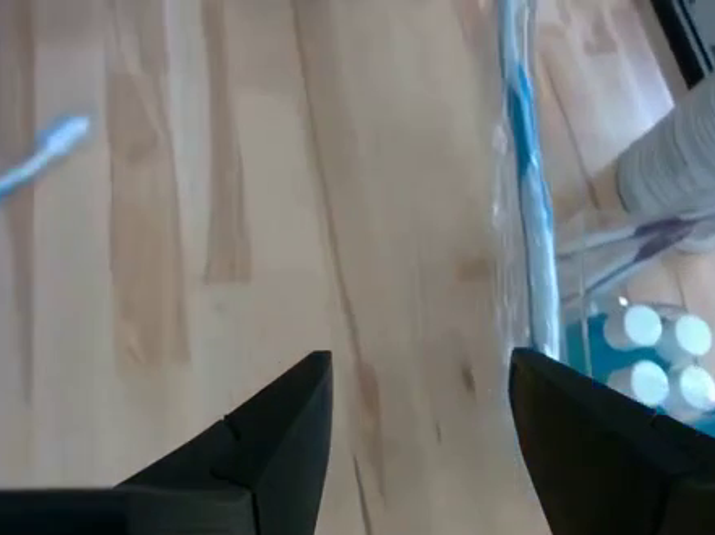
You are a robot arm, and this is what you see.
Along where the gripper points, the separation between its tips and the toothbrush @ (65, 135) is 0.262 meters.
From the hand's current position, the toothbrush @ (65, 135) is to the left.
